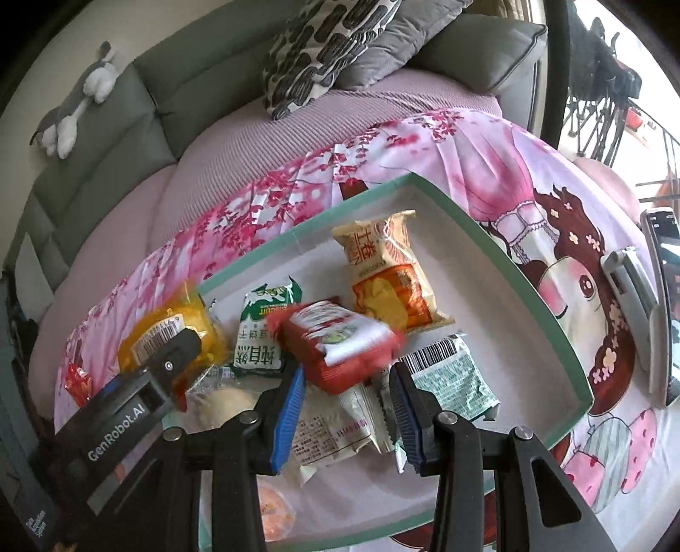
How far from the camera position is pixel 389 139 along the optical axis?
28.6 cm

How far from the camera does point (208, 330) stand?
165 millimetres

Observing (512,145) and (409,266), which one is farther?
(512,145)

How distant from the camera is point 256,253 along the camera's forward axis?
8.48 inches

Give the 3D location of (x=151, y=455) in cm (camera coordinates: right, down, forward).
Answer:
(-5.6, 4.5, 5.0)

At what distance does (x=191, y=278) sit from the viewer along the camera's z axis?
0.865 feet

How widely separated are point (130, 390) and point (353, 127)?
0.406 metres

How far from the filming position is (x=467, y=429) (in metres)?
0.067

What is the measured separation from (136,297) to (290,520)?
0.351 metres

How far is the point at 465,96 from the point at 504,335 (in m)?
0.472

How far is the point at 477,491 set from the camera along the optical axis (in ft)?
0.142

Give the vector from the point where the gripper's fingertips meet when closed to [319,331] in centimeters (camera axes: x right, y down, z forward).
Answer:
(-1.4, -2.0, 1.0)

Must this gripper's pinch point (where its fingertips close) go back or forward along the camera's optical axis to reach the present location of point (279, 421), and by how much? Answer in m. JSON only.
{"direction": "back", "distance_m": 0.055}

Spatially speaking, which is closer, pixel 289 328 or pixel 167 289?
pixel 289 328

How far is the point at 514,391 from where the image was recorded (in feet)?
0.432

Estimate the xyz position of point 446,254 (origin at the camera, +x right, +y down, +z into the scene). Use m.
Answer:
(0.078, -0.034, 0.187)

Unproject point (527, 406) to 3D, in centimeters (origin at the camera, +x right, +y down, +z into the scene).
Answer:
(11.4, 6.7, 12.4)

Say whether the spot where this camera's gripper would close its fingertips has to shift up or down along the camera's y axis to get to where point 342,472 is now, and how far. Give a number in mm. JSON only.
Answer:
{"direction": "down", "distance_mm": 74}

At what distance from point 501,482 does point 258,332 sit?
6.50 inches

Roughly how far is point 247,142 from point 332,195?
0.269 meters

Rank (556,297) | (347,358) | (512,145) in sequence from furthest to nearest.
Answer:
1. (512,145)
2. (556,297)
3. (347,358)

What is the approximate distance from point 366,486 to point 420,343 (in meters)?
0.100

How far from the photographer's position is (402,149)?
26.9 cm

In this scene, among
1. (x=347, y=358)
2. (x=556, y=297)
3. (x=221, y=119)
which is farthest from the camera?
(x=221, y=119)

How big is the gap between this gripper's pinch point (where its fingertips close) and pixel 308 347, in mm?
23

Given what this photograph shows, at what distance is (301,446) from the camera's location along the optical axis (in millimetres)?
136
